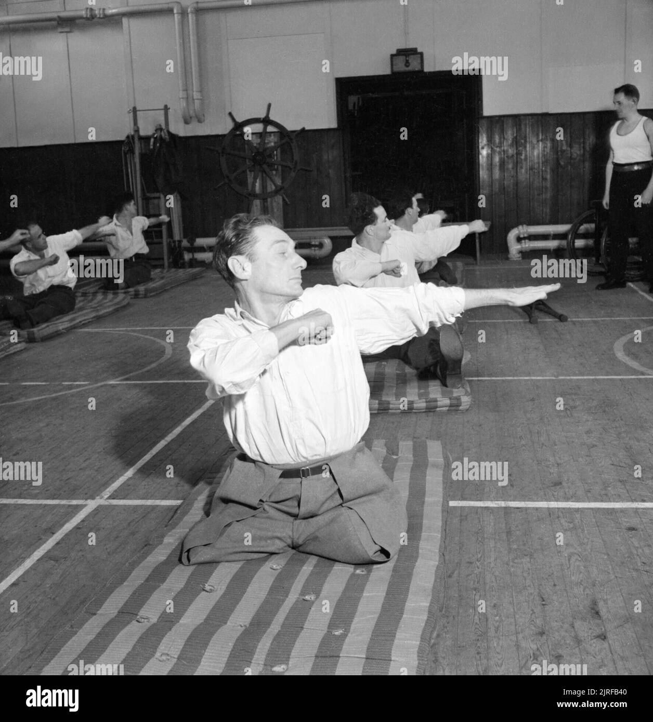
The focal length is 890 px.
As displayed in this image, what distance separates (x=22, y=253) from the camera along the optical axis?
7289mm

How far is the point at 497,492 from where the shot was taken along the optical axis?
3242 millimetres

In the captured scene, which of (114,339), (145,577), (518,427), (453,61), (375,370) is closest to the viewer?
(145,577)

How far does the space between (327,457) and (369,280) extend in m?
2.62

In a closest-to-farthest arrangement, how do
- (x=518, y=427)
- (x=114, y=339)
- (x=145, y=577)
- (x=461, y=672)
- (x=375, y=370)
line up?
(x=461, y=672) → (x=145, y=577) → (x=518, y=427) → (x=375, y=370) → (x=114, y=339)

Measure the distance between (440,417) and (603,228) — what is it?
5950 millimetres

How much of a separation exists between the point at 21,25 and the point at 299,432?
10.3 m

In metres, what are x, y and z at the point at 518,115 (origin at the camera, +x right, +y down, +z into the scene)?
(2.25, -2.89, 10.50)

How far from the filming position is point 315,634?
2.13 m

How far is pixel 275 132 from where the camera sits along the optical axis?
10.5m

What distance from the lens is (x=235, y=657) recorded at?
204 centimetres

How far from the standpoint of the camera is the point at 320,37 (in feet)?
34.8

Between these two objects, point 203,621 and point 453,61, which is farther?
point 453,61

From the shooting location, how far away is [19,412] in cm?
468

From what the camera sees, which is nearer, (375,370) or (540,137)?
(375,370)

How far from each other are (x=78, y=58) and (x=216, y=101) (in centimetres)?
184

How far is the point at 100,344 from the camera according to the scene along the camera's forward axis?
21.2ft

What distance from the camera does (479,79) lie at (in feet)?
34.3

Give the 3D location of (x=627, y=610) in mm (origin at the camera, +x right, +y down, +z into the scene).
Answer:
(786, 652, 2328)

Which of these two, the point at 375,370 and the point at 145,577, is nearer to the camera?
the point at 145,577

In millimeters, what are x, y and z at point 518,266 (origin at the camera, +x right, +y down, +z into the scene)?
(2094, -1031, 9750)

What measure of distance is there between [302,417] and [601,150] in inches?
354

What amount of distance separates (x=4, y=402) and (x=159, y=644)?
10.3 ft
